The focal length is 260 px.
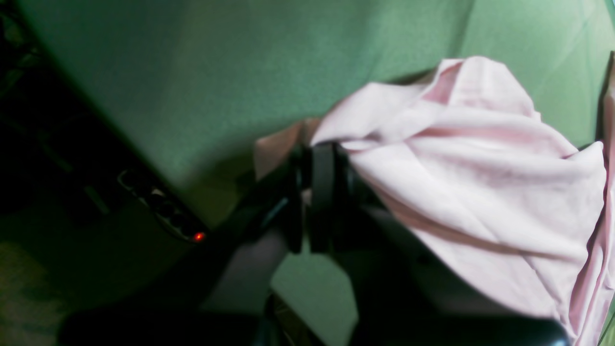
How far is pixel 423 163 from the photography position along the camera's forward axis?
19.5 centimetres

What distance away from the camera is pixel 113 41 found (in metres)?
0.124

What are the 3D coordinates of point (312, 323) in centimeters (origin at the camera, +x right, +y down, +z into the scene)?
(0.0, 10.1, 17.9)

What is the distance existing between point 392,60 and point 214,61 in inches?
4.83

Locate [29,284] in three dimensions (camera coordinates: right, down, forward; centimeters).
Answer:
(-67.6, 25.9, 60.7)

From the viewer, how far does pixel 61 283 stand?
0.631 m

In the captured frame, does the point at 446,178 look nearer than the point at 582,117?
Yes

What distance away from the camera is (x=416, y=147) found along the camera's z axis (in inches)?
7.52

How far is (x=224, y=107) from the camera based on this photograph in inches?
5.76

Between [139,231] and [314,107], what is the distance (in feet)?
2.370

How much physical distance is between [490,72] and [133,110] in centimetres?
25.5

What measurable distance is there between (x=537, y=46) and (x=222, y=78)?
308 millimetres

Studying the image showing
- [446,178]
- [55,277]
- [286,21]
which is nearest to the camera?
[286,21]

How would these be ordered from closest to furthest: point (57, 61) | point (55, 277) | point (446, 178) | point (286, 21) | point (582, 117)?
1. point (57, 61)
2. point (286, 21)
3. point (446, 178)
4. point (582, 117)
5. point (55, 277)

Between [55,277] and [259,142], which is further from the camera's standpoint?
[55,277]

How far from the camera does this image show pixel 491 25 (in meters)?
0.229

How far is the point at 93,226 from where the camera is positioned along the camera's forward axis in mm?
649

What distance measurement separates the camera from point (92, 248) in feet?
2.135

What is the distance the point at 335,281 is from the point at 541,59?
0.300 meters

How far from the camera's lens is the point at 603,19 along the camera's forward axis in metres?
0.310

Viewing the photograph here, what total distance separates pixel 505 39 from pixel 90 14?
12.16 inches

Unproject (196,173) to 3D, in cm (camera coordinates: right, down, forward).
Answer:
(-6.4, -0.1, 14.3)

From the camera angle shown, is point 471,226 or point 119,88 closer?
point 119,88
